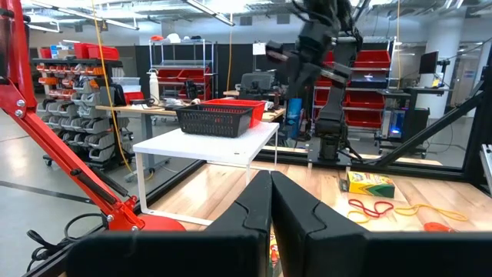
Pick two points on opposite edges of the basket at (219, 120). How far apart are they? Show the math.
True span: about 15.3 cm
Edge pixels: (178, 117), (249, 123)
Span in the image = sqrt((249 - 178)^2 + (123 - 117)^2) = 71 px
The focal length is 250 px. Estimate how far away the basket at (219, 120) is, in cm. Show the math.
Depth = focal length * true span / span in the image = 250 * 15.3 / 71 = 53.9 cm
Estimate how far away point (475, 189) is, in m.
0.610
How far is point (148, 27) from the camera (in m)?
4.689
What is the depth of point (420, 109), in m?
3.280
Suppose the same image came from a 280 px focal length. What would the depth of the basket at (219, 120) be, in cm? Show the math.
Depth = focal length * true span / span in the image = 280 * 15.3 / 71 = 60.3 cm
